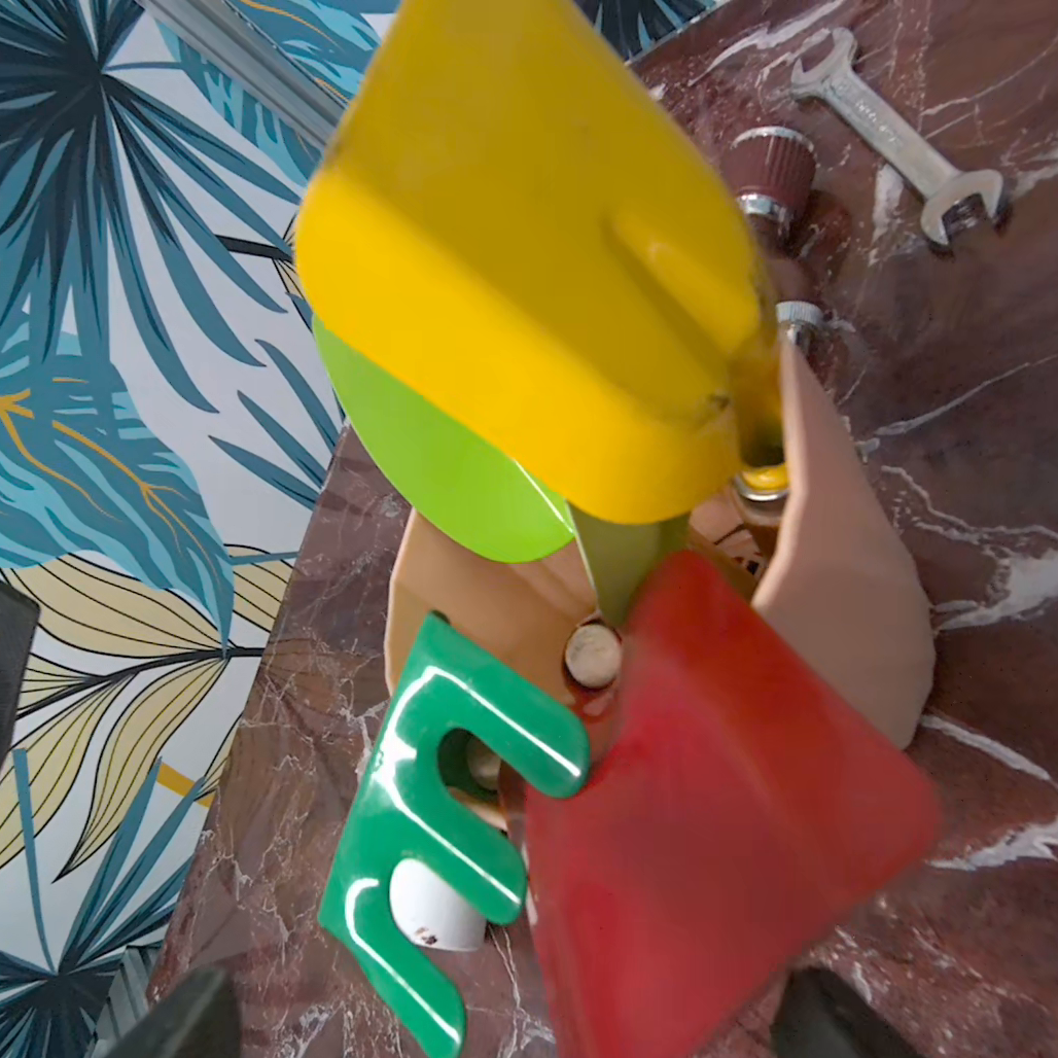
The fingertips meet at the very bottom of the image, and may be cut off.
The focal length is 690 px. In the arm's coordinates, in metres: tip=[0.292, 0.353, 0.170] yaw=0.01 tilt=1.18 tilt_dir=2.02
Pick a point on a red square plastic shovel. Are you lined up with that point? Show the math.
Red square plastic shovel: pixel (744, 816)
Where the gripper would land if it went straight down: (561, 1005)
Offset right in the image ≈ 0.033 m
Offset up in the image ≈ 0.020 m
Image right, in the arm's axes = (cos(yaw), sin(yaw)) = (cos(0.01), sin(0.01)) = (1.000, 0.010)
Image up, in the arm's axes = (-sin(yaw), cos(yaw)) = (-0.010, 1.000)
Move = offset right * image right + offset up * image up = 0.033 * (1.000, 0.010) + 0.020 * (-0.010, 1.000) = (0.033, 0.020) m
Target = tip + move = (0.292, 0.353) + (0.033, 0.020) = (0.325, 0.373) m
Distance to move = sqrt(0.033^2 + 0.020^2) = 0.039 m
Lined up (within 0.02 m)? 0.039 >= 0.02, so no
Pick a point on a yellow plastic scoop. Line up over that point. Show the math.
Yellow plastic scoop: pixel (525, 250)
Where the gripper would land if it went straight down: (561, 1005)
Offset right in the image ≈ 0.034 m (measured parallel to the ground, though from here the point appears left of the landing spot)
Offset up in the image ≈ 0.089 m
Image right, in the arm's axes = (cos(yaw), sin(yaw)) = (cos(0.01), sin(0.01)) = (1.000, 0.010)
Image up, in the arm's axes = (-sin(yaw), cos(yaw)) = (-0.010, 1.000)
Move = offset right * image right + offset up * image up = 0.034 * (1.000, 0.010) + 0.089 * (-0.010, 1.000) = (0.033, 0.089) m
Target = tip + move = (0.292, 0.353) + (0.033, 0.089) = (0.325, 0.442) m
Distance to move = sqrt(0.033^2 + 0.089^2) = 0.095 m
Lined up already (within 0.02 m)? 0.095 >= 0.02, so no
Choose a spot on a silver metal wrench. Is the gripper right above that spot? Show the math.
Silver metal wrench: pixel (826, 83)
Where the gripper would land if it went straight down: (561, 1005)
Offset right in the image ≈ 0.061 m
Offset up in the image ≈ 0.343 m
Image right, in the arm's axes = (cos(yaw), sin(yaw)) = (cos(0.01), sin(0.01)) = (1.000, 0.010)
Image up, in the arm's axes = (-sin(yaw), cos(yaw)) = (-0.010, 1.000)
Move = offset right * image right + offset up * image up = 0.061 * (1.000, 0.010) + 0.343 * (-0.010, 1.000) = (0.058, 0.344) m
Target = tip + move = (0.292, 0.353) + (0.058, 0.344) = (0.350, 0.697) m
Distance to move = sqrt(0.058^2 + 0.344^2) = 0.349 m
Lined up (within 0.02 m)? 0.349 >= 0.02, so no
